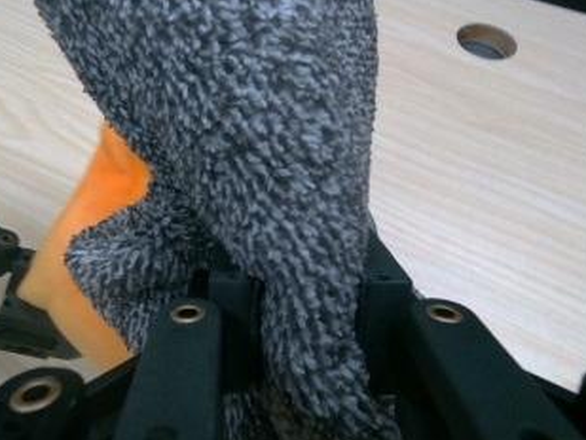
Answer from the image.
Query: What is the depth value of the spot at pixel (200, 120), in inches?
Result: 3.0 inches
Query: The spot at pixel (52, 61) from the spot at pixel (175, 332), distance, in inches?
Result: 13.3 inches
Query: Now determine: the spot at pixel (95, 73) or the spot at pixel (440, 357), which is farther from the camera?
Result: the spot at pixel (95, 73)
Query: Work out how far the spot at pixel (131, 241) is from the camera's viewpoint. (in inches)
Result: 3.7 inches
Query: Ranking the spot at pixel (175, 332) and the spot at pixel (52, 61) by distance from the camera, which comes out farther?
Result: the spot at pixel (52, 61)
